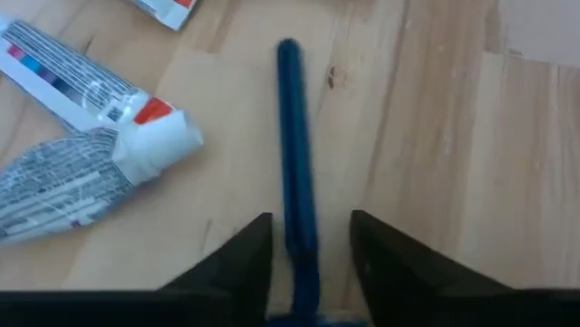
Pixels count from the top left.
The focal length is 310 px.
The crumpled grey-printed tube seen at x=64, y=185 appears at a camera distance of 4.2 inches.
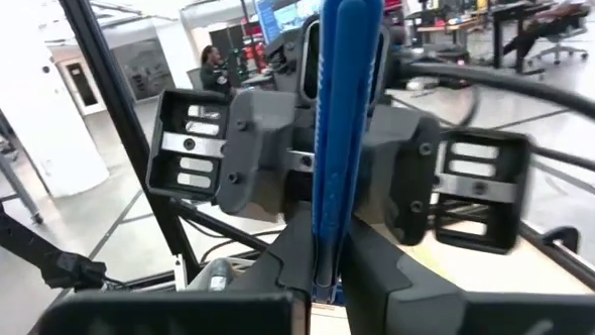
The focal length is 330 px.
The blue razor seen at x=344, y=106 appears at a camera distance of 2.5 inches.
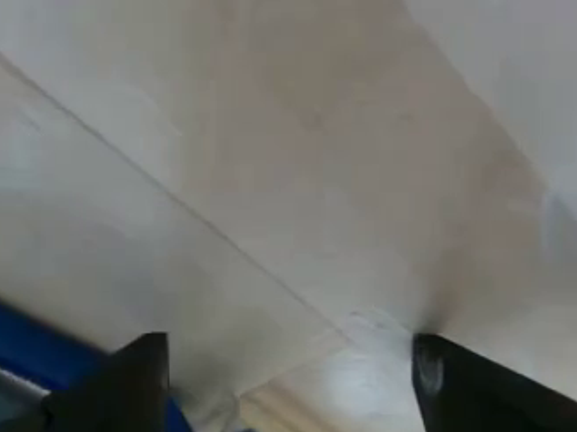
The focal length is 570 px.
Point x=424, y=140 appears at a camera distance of 3.2 inches.
